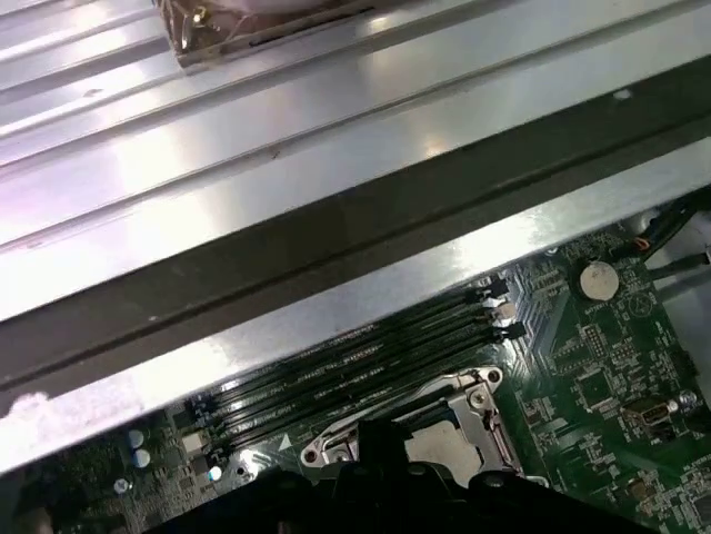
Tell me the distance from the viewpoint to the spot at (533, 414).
21.0 centimetres

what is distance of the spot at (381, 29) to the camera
24.9 centimetres

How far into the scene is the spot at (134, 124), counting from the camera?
23.6 centimetres

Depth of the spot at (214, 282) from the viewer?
5.9 centimetres

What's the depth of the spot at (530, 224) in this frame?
6.4 centimetres

